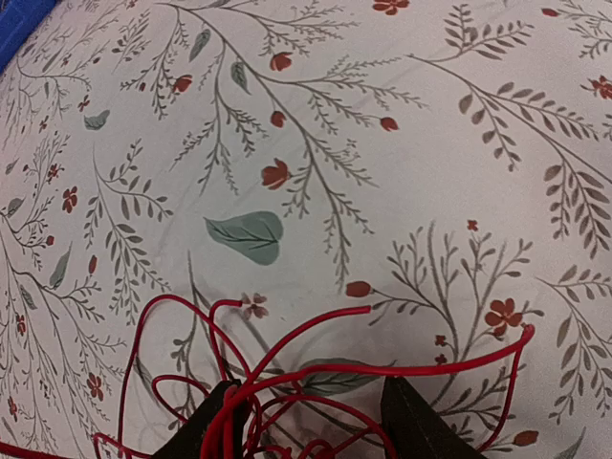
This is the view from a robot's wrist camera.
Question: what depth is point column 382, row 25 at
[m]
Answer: It's about 0.125 m away.

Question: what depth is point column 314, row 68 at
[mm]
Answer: The depth is 128 mm.

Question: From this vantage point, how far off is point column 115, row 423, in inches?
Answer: Estimated at 4.7 in.

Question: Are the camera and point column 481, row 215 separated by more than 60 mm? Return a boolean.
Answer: True

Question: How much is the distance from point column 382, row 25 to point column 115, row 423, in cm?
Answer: Straight line: 22.6 cm.

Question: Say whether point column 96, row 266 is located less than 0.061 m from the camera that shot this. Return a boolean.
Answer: False

